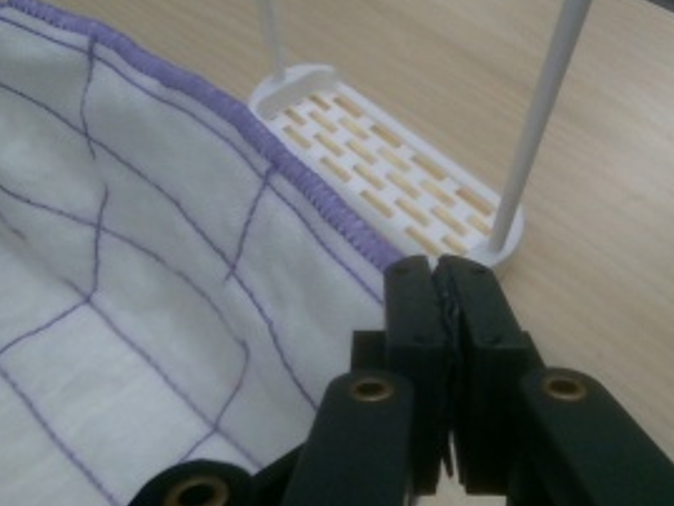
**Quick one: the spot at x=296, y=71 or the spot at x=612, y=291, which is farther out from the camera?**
the spot at x=296, y=71

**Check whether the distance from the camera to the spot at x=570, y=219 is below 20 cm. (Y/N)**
N

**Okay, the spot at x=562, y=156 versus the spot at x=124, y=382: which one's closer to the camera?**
the spot at x=124, y=382

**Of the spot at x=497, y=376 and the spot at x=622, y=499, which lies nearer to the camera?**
the spot at x=622, y=499

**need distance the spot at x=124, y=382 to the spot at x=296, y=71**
18.5 cm

